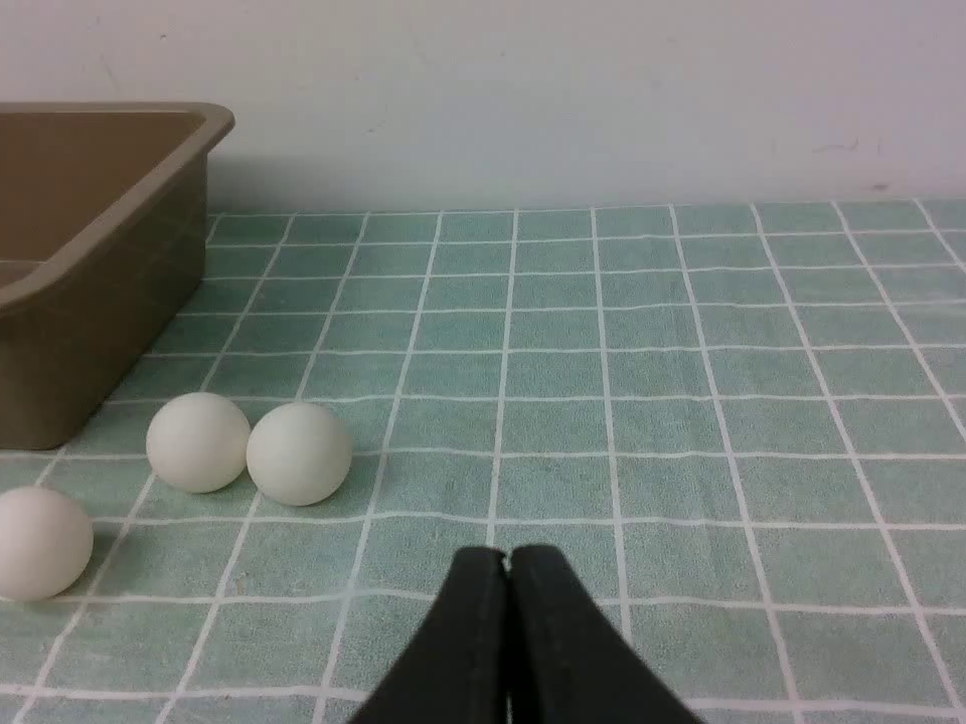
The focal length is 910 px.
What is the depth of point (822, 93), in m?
0.530
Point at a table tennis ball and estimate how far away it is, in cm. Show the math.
Position in the image: (299, 445)
Edges: (248, 454), (351, 454)
Apparent size = 351 − 248 = 103 px
Actual size ≈ 3.9 cm
Distance from the camera = focal length × actual size / apparent size = 910 × 3.9 / 103 = 34.5 cm
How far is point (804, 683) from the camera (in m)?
0.280
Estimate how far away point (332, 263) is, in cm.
53.5
